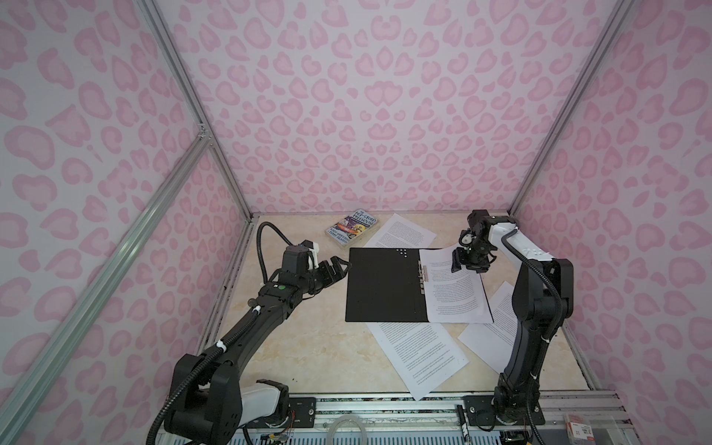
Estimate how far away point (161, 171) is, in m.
0.770
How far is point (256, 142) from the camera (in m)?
1.003
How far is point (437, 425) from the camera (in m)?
0.732
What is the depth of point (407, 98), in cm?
90.5
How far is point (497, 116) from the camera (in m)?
0.947
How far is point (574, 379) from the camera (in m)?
0.805
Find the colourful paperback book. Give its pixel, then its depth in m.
(353, 225), 1.159 m
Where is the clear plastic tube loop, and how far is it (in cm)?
(365, 437), 71.2 cm
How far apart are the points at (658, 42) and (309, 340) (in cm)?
119.4
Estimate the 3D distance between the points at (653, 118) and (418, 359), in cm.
86.8
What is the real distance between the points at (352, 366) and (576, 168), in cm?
95.6
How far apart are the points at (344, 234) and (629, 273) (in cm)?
88.8
